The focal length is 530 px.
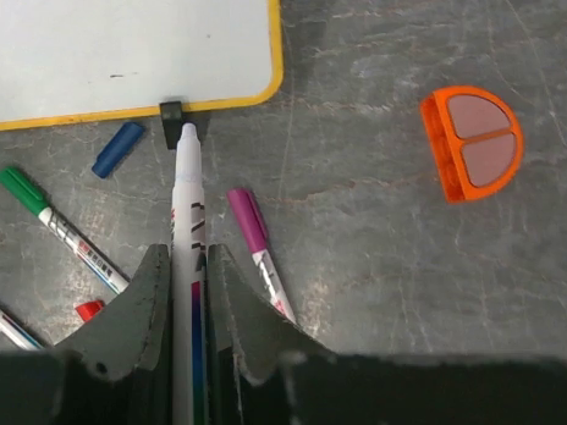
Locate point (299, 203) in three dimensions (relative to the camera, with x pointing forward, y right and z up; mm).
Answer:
(334, 9, 6)

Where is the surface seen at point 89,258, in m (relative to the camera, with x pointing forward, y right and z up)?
(0.320, -0.123, -0.029)

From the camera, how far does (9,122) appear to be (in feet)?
1.016

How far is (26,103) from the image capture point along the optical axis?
30.0cm

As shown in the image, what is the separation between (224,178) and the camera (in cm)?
33.3

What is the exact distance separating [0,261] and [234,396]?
314mm

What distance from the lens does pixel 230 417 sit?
0.076 m

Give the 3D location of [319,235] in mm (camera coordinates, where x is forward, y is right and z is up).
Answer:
(333, 21, -14)

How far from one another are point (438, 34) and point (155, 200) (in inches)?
8.02

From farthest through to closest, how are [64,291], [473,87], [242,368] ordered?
[64,291], [473,87], [242,368]

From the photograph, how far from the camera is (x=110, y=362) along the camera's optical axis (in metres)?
0.069

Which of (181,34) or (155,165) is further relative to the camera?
(155,165)

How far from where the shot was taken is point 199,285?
12.9 centimetres

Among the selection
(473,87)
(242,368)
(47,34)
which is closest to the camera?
(242,368)

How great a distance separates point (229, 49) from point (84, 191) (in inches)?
5.23

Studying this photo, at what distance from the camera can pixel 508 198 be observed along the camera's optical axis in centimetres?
33.6

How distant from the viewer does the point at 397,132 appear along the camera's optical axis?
1.105 feet

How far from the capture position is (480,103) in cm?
30.7

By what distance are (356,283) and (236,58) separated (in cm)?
15.2

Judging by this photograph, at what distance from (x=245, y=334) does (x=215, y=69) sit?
23.6 cm

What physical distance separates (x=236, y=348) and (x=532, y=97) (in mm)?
315

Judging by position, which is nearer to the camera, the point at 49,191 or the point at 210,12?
the point at 210,12

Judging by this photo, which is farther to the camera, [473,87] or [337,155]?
[337,155]
